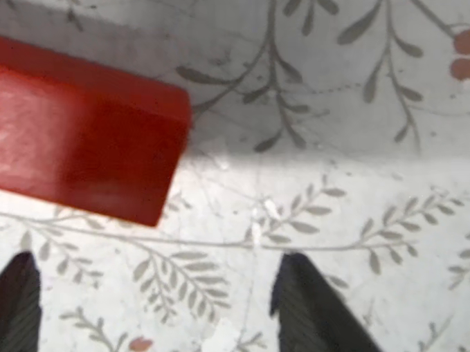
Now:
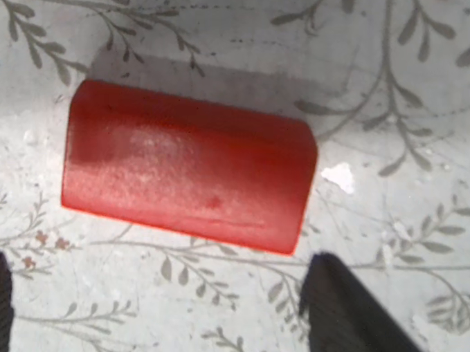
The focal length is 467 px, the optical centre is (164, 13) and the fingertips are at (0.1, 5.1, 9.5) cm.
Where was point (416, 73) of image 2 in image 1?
[298, 47]
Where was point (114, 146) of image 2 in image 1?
out of view
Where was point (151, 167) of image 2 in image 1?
[9, 123]
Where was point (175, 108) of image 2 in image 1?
[48, 63]
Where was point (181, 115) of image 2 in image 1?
[53, 72]
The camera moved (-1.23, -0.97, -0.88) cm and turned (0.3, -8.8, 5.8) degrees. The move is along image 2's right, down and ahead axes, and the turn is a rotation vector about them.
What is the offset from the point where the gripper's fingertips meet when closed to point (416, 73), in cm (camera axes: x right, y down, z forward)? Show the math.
Match in image 1: (298, 47)
Lens distortion: small
Without the rotation = (298, 47) rotated by (-0.3, 8.8, -5.8) degrees = (383, 33)
Parallax in y = 33 - 73 = -40 px
Pixels from centre = 33 - 13 = 20 px
Depth = (focal length * move down - pixels from centre * move ahead) / parallax = (467 * (-0.97) - 20 * (-0.88)) / (-40) = (-452.99 - (-17.6)) / (-40) = -435.39 / (-40) = 10.9 cm
Right of the camera = (x - centre x) * depth / focal length = (416 - 164) * 10.9 / 467 = 5.9 cm
Down from the camera = (y - centre y) * depth / focal length = (73 - 13) * 10.9 / 467 = 1.4 cm
Offset = (right, down, depth) - fingertips = (5.9, 1.4, 10.9) - (0.1, 5.1, 9.5) = (5.8, -3.7, 1.4) cm
Between the fingers? no
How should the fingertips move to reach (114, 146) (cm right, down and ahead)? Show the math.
Match in image 1: out of view, so can't triangulate
Depth by eye: about 11.3 cm
Right of the camera: about -1.2 cm
Down from the camera: about 3.0 cm
Offset = (right, down, depth) - fingertips = (-1.2, 3.0, 11.3) - (0.1, 5.1, 9.5) = (-1.3, -2.1, 1.8) cm
Between the fingers? no
